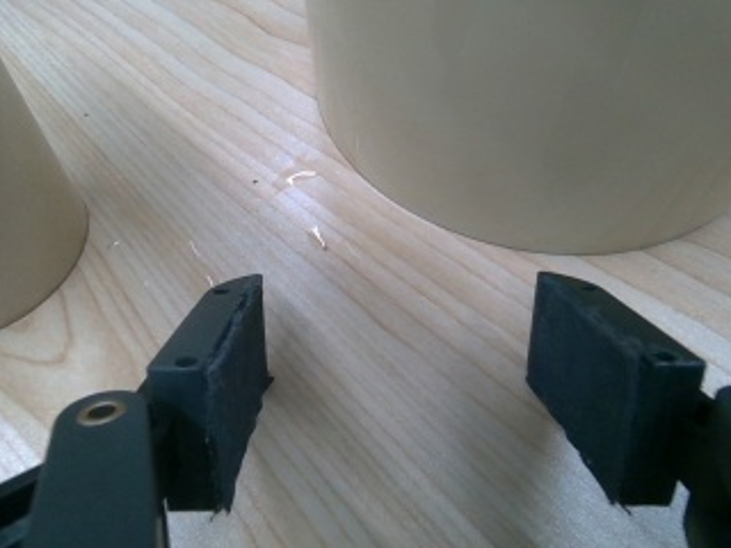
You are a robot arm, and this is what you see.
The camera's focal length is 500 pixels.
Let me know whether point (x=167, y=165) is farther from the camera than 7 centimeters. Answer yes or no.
Yes.

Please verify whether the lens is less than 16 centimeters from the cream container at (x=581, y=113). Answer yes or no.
Yes.

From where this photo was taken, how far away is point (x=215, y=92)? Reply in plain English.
The distance from the camera to point (x=215, y=92) is 15.4 centimeters.

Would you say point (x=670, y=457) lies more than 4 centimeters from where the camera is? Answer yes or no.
Yes.

